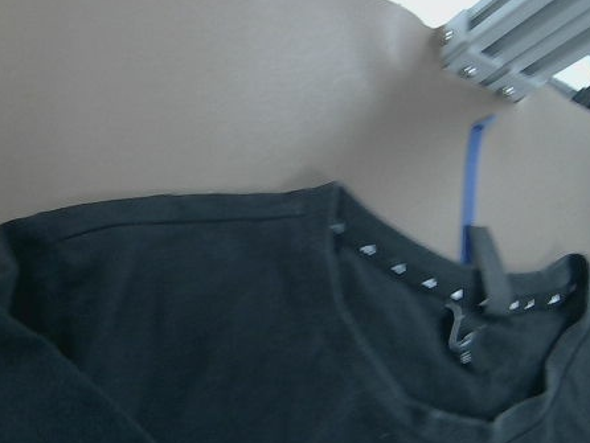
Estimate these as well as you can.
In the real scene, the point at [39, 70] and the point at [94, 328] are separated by 4.7 in, point to point.
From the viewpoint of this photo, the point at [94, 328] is 9.8 in away.
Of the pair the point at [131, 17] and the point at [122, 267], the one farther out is the point at [131, 17].
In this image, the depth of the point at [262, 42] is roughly 13.6 in.
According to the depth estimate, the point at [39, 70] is 10.9 in from the camera.
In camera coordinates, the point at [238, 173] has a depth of 12.3 in.
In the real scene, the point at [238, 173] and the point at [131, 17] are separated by 3.7 in, point to point.
